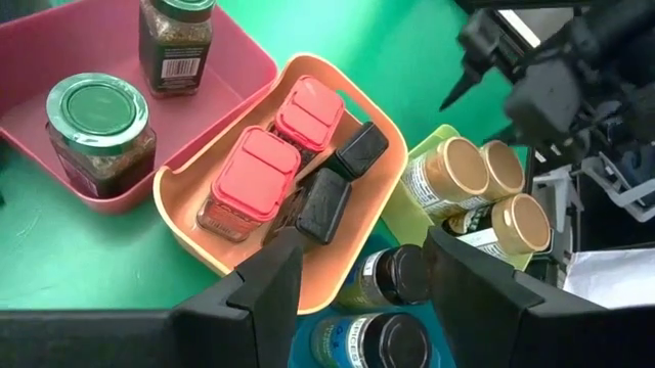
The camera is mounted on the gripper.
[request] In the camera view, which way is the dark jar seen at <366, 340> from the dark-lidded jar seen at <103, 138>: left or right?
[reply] Right
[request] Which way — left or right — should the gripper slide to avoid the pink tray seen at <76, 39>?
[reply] Right
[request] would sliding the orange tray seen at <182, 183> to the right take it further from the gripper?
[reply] No
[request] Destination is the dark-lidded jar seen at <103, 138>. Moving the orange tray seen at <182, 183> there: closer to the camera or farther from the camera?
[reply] Closer
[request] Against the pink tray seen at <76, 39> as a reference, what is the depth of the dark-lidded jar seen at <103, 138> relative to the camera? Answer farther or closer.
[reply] Closer
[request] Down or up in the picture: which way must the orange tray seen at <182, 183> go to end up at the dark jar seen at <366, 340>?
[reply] Down
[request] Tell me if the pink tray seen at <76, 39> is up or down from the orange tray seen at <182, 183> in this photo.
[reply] Up
